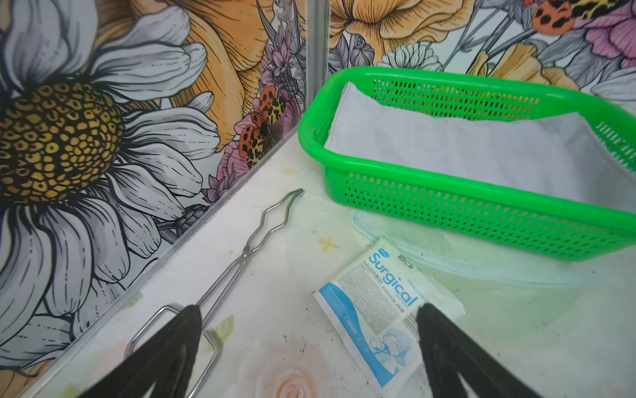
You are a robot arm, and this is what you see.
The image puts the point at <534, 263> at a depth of 9.6 in.
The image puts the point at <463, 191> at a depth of 7.5 in.
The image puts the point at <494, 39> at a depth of 14.5 in.
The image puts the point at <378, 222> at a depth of 11.2 in.
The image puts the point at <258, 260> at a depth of 9.8 in.
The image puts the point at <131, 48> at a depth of 8.2 in.
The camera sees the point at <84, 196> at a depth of 8.3 in.
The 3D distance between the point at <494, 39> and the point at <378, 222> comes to 14.1 in.
